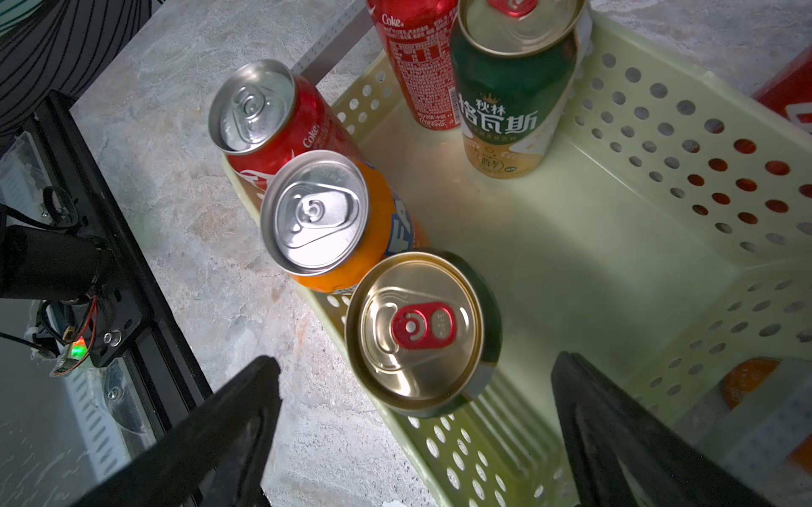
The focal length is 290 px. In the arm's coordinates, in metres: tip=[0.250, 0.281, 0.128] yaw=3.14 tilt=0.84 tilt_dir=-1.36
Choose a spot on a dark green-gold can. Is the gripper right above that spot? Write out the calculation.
Dark green-gold can: pixel (417, 329)
Spot straight below the gripper: (430, 412)
Error right in the picture ~ -0.004 m
Error up in the picture ~ 0.027 m
Picture right, in the arm's axes = (cos(yaw), sin(yaw)) = (cos(3.14), sin(3.14)) = (-1.000, 0.002)
Picture up, in the arm's axes = (-sin(yaw), cos(yaw)) = (-0.002, -1.000)
Move = error right * picture right + error up * picture up = -0.004 * (-1.000, 0.002) + 0.027 * (-0.002, -1.000) = (0.004, -0.027) m
New position = tip + move = (0.250, 0.281) + (0.004, -0.027) = (0.254, 0.254) m
Length of the move = sqrt(0.004**2 + (-0.027)**2) = 0.027 m
Lined up (within 0.02 m)? 0.027 >= 0.02, so no
